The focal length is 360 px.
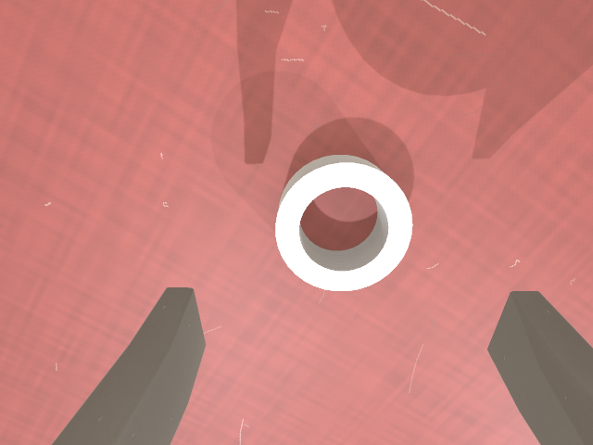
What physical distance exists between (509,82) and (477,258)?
0.070 m

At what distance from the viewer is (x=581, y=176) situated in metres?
0.139

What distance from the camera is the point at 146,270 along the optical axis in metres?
0.154

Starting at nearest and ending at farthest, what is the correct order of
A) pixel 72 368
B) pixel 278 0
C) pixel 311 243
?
pixel 278 0 → pixel 311 243 → pixel 72 368

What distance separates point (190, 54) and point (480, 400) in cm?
20.2

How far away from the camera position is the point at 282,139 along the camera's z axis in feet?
0.445

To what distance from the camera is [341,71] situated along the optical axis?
0.420ft

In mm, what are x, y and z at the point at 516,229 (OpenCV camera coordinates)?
(91, 3, 147)

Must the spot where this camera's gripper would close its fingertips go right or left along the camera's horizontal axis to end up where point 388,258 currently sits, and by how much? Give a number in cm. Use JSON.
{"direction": "right", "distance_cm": 2.1}

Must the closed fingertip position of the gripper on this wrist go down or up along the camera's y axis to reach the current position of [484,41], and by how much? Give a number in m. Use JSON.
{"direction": "up", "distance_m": 0.089}

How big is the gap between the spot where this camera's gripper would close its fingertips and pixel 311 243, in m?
0.059

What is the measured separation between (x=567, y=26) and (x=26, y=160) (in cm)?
20.5

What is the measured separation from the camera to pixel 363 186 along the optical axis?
0.122 meters

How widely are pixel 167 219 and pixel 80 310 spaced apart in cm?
6.2

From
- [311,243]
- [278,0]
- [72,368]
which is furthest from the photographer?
[72,368]

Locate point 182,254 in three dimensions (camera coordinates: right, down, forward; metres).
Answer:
(-0.049, 0.014, 0.152)

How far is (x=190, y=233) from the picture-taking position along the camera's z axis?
0.148m

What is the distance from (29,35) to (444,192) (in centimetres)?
16.3

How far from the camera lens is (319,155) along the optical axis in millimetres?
138

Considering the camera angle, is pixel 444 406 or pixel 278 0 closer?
pixel 278 0

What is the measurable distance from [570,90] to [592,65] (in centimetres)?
1.0

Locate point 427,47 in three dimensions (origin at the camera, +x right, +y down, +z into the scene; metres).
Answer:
(0.046, -0.062, 0.125)

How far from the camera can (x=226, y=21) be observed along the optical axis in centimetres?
12.3

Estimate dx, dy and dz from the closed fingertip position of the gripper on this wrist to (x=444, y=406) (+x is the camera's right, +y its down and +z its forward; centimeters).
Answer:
(6.1, 6.7, 8.6)

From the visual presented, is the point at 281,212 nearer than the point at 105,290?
Yes

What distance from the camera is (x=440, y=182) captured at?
141mm
